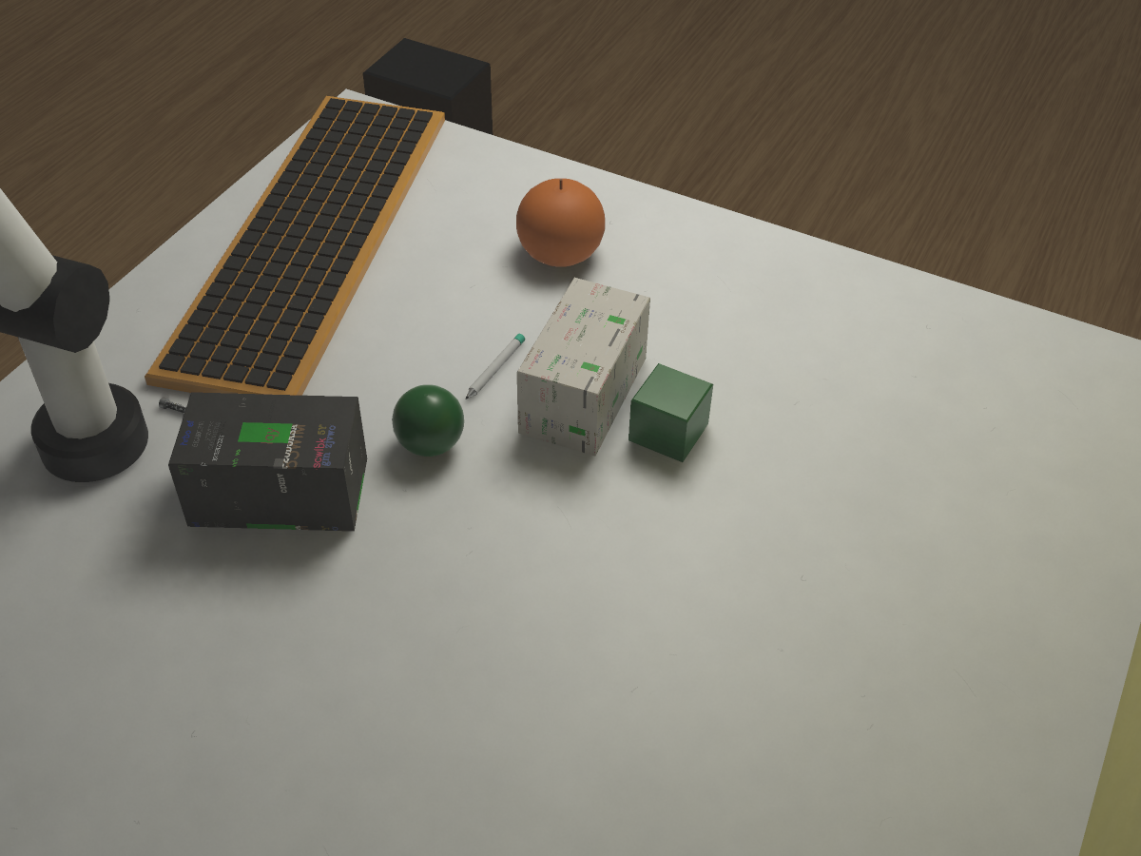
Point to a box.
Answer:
(583, 366)

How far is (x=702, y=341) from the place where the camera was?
3.729 feet

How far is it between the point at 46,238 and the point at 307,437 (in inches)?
74.86

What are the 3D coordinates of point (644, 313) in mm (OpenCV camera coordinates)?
(60, -94, 1064)

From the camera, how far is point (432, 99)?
2614 mm

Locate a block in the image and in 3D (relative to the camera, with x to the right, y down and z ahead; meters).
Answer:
[669, 412], at (0.077, -0.012, 1.010)

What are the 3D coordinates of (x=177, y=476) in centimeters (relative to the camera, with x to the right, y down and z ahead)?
(-28.5, 3.6, 94.5)

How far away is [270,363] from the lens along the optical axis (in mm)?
1087

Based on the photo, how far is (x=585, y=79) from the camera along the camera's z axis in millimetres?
3036

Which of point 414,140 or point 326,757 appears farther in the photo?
point 414,140

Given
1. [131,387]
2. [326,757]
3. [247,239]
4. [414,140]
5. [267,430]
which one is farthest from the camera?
[414,140]

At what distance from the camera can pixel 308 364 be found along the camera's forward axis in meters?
1.091

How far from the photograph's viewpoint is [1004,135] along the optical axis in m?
2.900

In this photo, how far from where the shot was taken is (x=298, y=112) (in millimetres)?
2927

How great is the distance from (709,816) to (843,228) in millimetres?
2001

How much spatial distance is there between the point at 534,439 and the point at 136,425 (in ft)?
1.024

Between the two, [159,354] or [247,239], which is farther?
[247,239]

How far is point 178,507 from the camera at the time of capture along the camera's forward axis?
100.1cm

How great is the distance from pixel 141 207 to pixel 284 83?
0.525m
